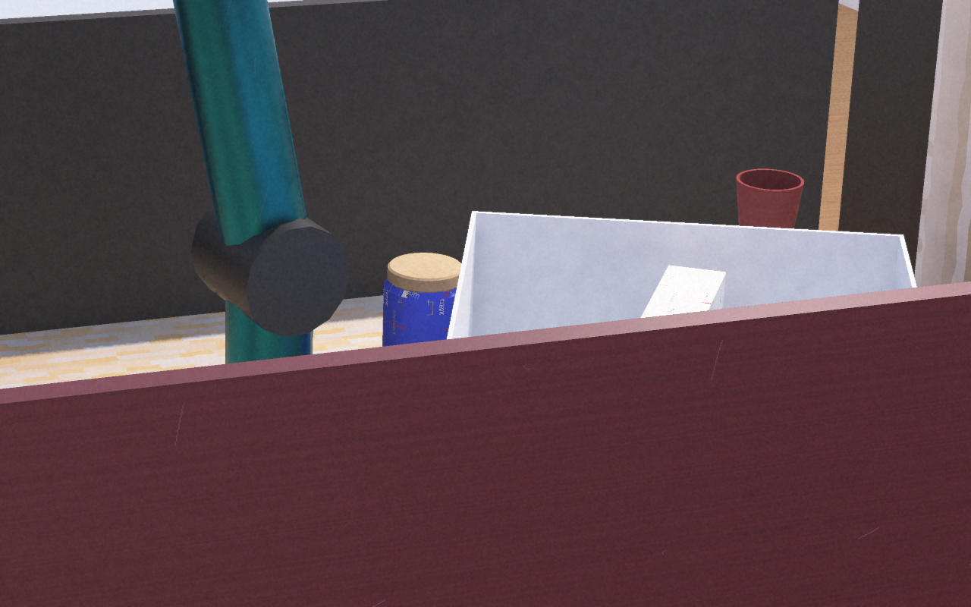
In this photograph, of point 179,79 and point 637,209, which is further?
point 637,209

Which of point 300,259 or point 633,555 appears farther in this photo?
point 300,259

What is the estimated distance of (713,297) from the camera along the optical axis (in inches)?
92.11

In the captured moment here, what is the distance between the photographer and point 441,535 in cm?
154.6

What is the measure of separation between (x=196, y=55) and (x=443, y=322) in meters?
0.361

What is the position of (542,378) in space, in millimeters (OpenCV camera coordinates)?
(33, 44, 1533)

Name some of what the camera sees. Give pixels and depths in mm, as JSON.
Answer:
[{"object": "cup", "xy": [768, 198], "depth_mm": 2649}]

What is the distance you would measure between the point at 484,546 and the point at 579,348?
133mm

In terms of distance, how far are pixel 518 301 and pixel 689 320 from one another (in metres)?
0.908

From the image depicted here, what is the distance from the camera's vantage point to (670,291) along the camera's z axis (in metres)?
2.348

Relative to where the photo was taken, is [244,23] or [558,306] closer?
[244,23]

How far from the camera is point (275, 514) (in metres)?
1.501

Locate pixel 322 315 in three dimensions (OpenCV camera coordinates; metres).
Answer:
(-0.151, 0.011, 2.426)

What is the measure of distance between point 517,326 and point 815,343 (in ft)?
2.951

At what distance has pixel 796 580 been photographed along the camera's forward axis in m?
1.654

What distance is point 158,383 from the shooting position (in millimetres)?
1448

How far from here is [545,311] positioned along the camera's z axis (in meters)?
2.471

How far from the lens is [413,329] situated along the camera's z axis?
248.2 centimetres
